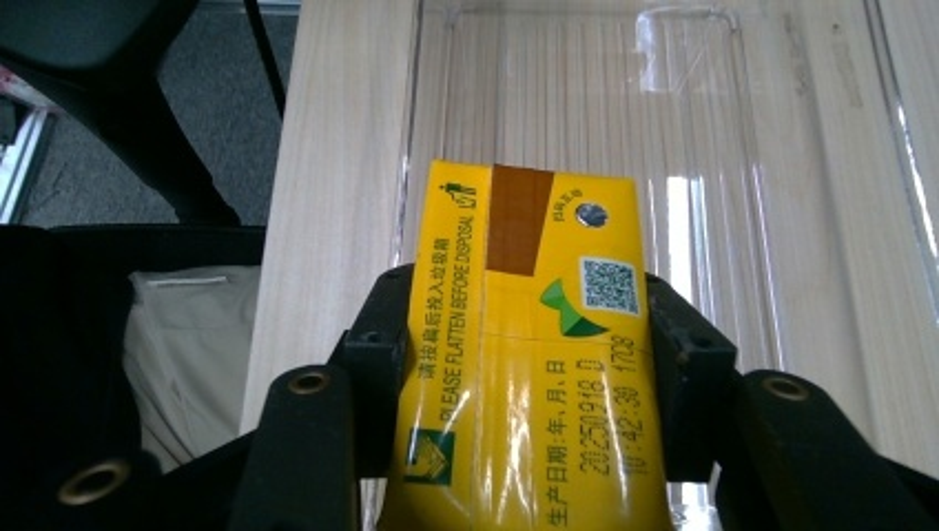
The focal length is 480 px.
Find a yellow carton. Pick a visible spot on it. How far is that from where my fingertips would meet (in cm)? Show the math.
Where the fingertips would meet: at (507, 293), depth ~ 11.2 cm
Yellow carton: at (530, 454), depth ~ 7.1 cm
Ahead = object depth - fingertip depth = 7.1 - 11.2 = -4.1 cm
Right of the fingertips ~ 0.0 cm
Down from the fingertips ~ 2.2 cm
Total distance = sqrt(ahead**2 + right**2 + down**2) = sqrt((-4.1)**2 + 0.0**2 + 2.2**2) = 4.7 cm
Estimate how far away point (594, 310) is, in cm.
8.0
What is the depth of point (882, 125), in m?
0.23
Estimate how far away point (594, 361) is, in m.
0.08
